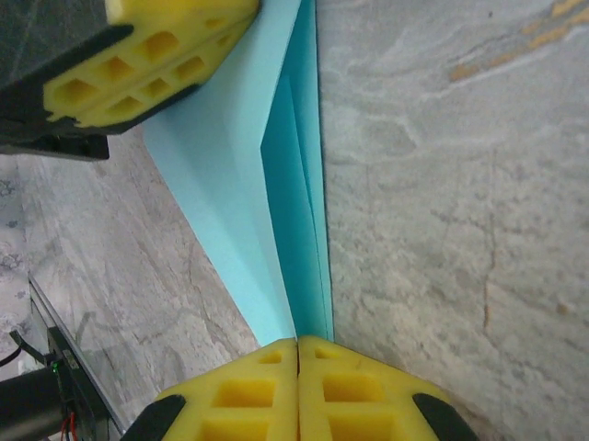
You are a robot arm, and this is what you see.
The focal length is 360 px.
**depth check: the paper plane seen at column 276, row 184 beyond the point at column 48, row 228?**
no

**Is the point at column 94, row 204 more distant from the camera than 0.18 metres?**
yes

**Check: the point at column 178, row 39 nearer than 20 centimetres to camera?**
yes

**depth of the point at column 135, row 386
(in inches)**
8.6 inches

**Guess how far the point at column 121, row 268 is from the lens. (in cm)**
21.3 centimetres

